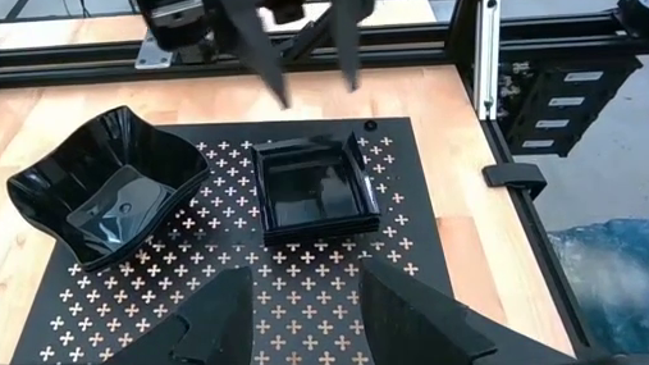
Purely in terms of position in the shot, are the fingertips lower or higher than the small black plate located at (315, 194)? lower
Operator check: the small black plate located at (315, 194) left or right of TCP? right
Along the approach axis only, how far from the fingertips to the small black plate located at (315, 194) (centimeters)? approximately 12.4 cm
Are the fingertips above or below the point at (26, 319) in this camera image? above
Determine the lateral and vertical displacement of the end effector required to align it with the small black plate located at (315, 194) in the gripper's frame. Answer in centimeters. 1.9 cm to the right, 2.1 cm down
